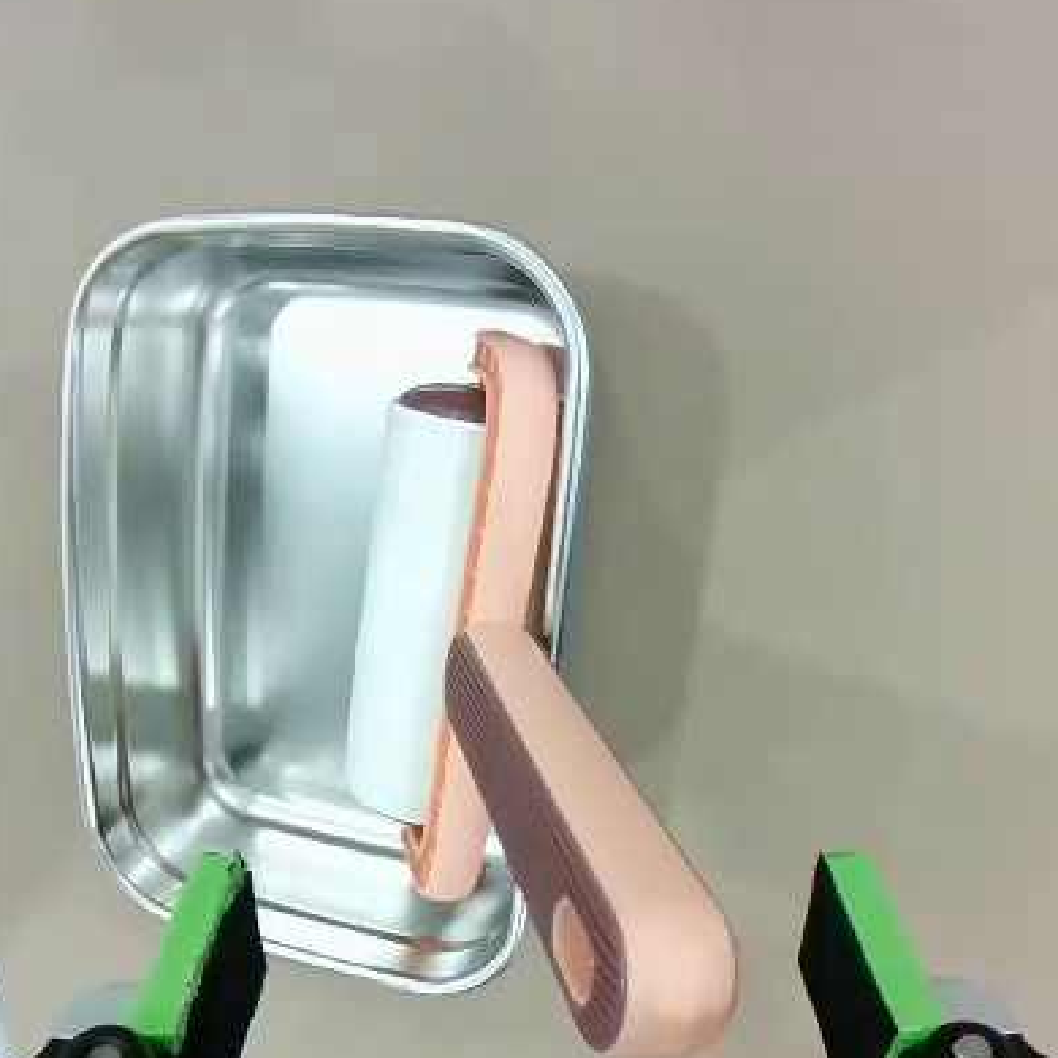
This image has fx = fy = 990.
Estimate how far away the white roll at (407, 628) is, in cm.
23.9
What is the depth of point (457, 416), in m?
0.212
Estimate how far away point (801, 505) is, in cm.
24.2
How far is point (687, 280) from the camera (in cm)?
23.3
